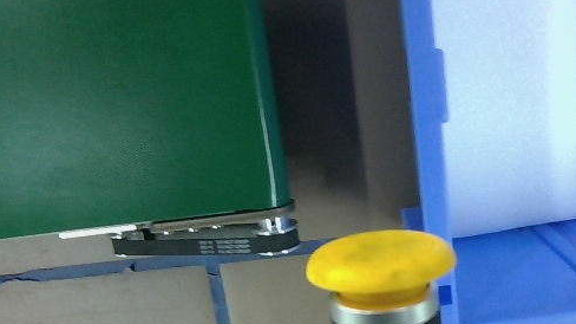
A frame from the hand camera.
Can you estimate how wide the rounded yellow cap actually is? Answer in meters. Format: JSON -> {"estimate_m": 0.039}
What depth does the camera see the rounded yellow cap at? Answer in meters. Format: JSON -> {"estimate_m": 0.142}
